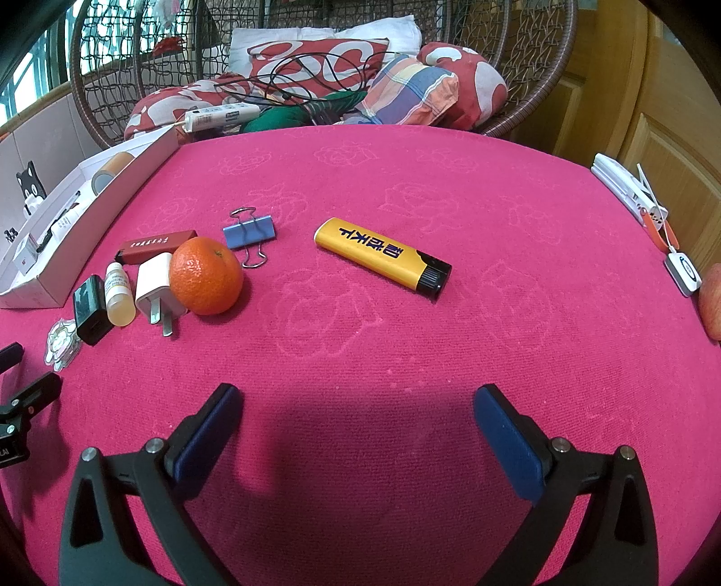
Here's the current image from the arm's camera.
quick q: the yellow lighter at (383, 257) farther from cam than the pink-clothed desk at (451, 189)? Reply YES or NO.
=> NO
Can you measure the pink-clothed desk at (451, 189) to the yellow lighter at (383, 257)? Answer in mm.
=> About 119 mm
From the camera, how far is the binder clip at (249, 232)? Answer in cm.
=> About 16.1 cm
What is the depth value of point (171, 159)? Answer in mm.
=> About 278 mm
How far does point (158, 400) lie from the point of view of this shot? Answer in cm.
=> About 10.7 cm
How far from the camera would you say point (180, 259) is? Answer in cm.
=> About 11.1 cm
